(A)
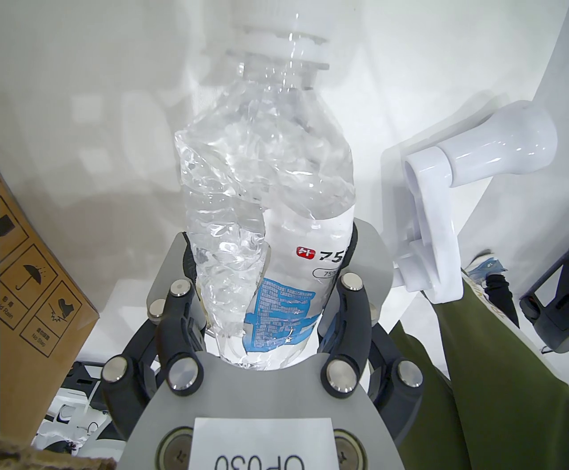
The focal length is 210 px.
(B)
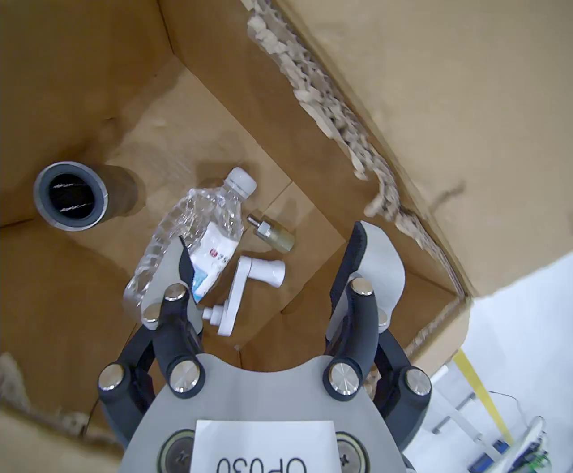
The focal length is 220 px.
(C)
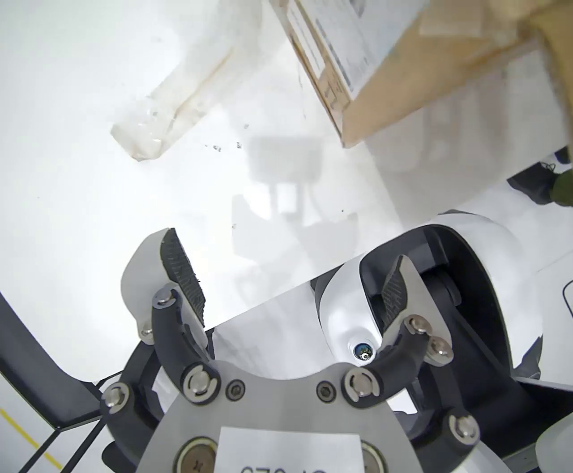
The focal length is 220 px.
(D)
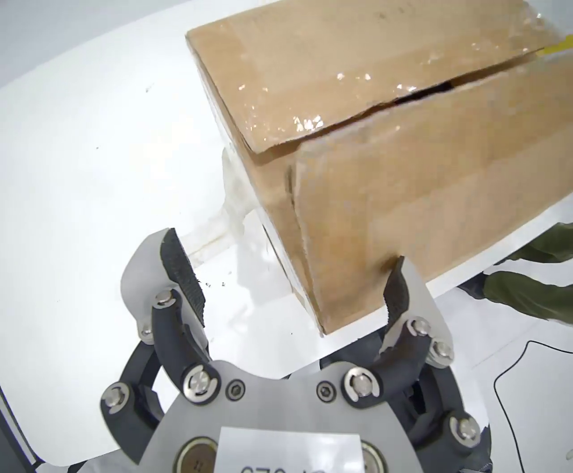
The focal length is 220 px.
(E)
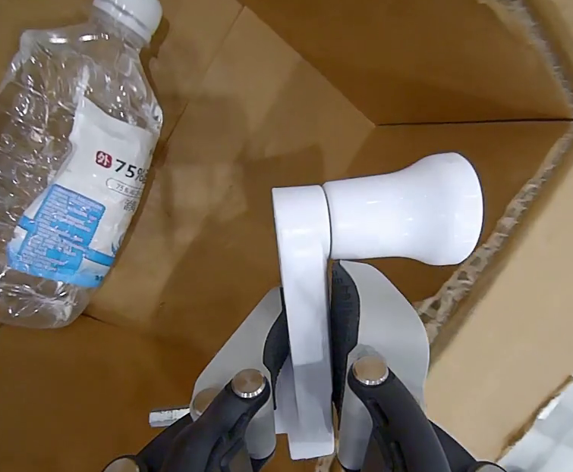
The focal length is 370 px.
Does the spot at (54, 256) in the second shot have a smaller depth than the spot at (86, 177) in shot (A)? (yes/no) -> no
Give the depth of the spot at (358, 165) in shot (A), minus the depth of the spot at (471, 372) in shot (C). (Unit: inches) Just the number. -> -13.4
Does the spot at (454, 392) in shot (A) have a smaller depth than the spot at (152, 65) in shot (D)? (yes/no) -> no
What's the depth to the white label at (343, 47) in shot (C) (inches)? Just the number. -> 4.4
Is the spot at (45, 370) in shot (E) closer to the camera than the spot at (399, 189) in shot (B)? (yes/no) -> no
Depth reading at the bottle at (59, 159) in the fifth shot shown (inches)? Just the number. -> 7.7
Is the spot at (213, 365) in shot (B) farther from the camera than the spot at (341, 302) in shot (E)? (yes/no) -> no
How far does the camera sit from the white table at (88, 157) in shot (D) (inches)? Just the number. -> 11.6
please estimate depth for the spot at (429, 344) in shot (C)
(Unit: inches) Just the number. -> 3.0
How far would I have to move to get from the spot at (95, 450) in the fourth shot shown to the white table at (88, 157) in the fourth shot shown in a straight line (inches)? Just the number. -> 16.3
